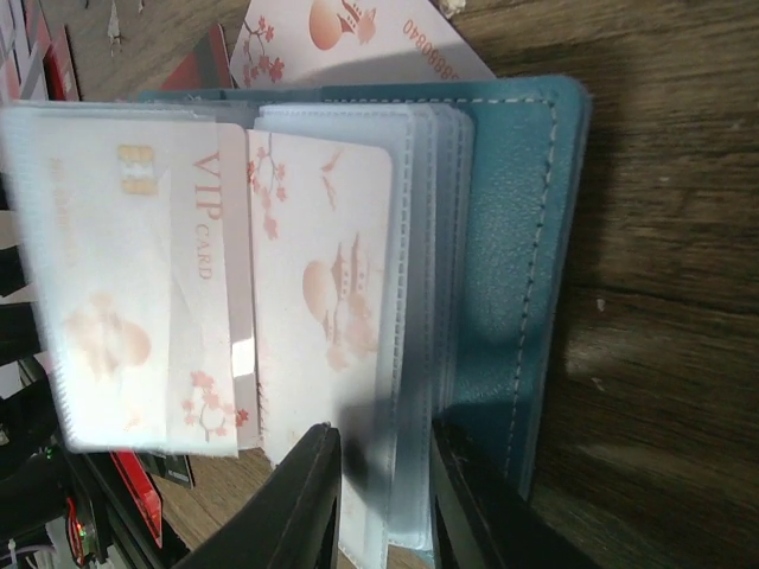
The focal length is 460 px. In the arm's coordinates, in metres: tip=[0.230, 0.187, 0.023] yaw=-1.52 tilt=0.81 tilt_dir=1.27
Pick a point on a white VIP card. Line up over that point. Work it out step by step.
White VIP card: pixel (320, 192)
Going straight down, the gripper lands at: (384, 451)
Offset right in the image ≈ -0.008 m
Offset up in the image ≈ 0.052 m
Image right, in the arm's axes = (cos(yaw), sin(yaw)) = (cos(-1.52), sin(-1.52)) = (0.051, -0.999)
Image up, in the arm's axes = (-sin(yaw), cos(yaw)) = (0.999, 0.051)
Move = offset right * image right + offset up * image up = -0.008 * (0.051, -0.999) + 0.052 * (0.999, 0.051) = (0.052, 0.011) m
Goal = tip + move = (0.230, 0.187) + (0.052, 0.011) = (0.282, 0.198) m
Distance to move = sqrt(0.052^2 + 0.011^2) = 0.053 m
Already lined up (within 0.02 m)? 0.053 >= 0.02, so no
